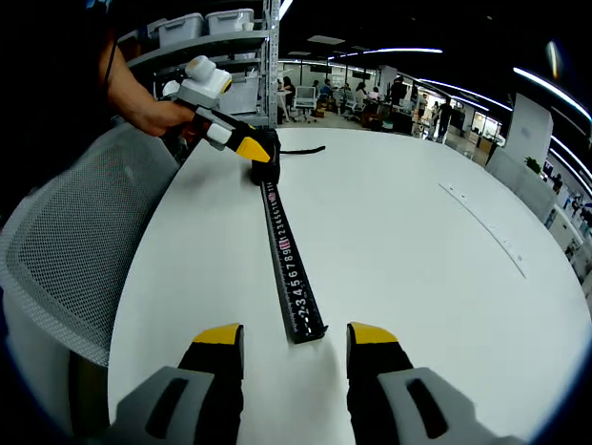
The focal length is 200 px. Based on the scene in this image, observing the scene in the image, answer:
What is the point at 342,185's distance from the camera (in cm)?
32.8

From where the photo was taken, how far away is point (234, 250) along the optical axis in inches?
8.22

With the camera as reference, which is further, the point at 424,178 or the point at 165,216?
the point at 424,178

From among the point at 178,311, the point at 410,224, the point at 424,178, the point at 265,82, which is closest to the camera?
the point at 178,311

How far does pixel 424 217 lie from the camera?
269 millimetres

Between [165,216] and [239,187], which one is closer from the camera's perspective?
[165,216]

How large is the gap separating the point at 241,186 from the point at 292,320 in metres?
0.238

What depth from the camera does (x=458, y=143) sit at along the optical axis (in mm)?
3834

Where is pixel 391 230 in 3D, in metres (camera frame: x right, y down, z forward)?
(0.124, 0.010, 0.241)

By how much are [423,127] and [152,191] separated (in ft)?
19.644

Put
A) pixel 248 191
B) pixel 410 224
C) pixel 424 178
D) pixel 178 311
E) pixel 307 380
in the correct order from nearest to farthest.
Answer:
pixel 307 380 < pixel 178 311 < pixel 410 224 < pixel 248 191 < pixel 424 178

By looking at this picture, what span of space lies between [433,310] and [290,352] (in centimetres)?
14.1

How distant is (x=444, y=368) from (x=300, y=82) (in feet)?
21.377

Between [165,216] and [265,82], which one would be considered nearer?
[165,216]

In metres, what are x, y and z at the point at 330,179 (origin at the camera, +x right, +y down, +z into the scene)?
(0.060, -0.076, 0.345)

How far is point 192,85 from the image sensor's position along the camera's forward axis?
213 mm

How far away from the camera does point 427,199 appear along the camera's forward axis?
31.6 centimetres

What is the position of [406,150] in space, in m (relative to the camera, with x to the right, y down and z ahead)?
(0.358, -0.237, 0.557)

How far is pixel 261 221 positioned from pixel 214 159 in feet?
0.880

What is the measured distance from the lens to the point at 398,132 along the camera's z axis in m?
4.093

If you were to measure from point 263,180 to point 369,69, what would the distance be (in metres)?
6.928

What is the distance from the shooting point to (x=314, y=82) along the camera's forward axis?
16.609ft

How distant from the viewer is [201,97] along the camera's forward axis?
0.227 metres
